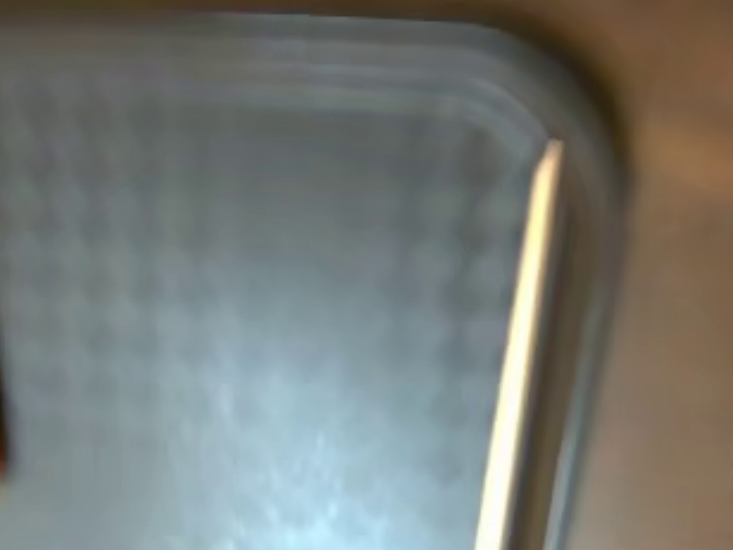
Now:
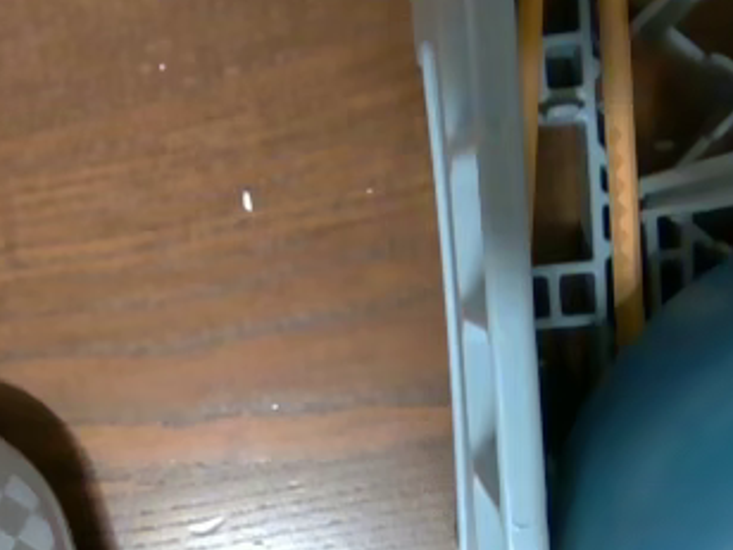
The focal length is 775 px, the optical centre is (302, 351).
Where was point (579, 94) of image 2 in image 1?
out of view
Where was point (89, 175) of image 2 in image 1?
out of view
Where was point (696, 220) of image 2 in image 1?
out of view
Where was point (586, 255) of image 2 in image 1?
out of view
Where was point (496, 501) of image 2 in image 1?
out of view
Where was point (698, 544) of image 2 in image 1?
out of view
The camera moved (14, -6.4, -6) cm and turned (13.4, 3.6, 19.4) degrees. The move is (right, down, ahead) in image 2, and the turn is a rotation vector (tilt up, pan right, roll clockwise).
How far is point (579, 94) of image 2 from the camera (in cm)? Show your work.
Match in image 1: out of view, so can't triangulate
Estimated depth ≈ 22.2 cm
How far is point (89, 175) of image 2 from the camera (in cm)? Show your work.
Match in image 1: out of view, so can't triangulate
Estimated depth ≈ 26.4 cm
